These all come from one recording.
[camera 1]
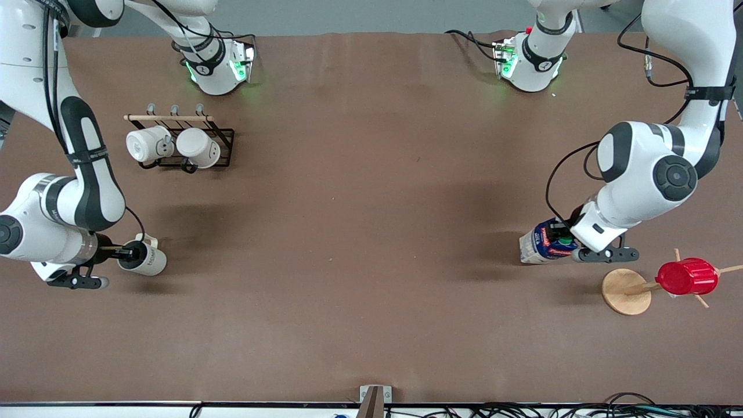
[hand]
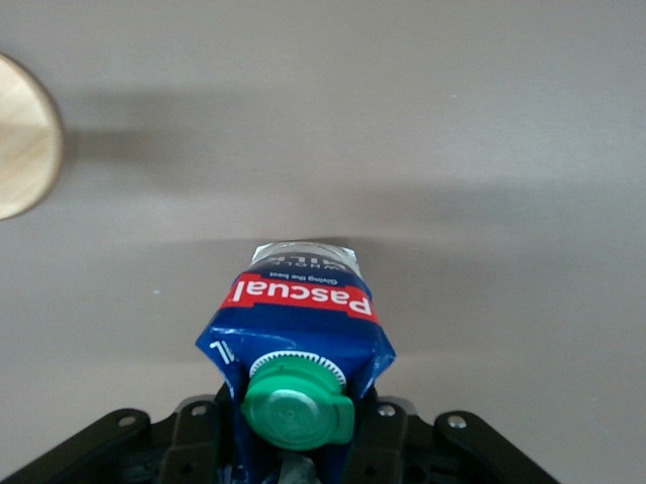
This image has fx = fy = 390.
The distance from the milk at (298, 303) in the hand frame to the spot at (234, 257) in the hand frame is 18.0 centimetres.
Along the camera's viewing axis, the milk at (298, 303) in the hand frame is 14.1 centimetres out.
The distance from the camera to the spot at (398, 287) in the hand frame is 32.0 centimetres.
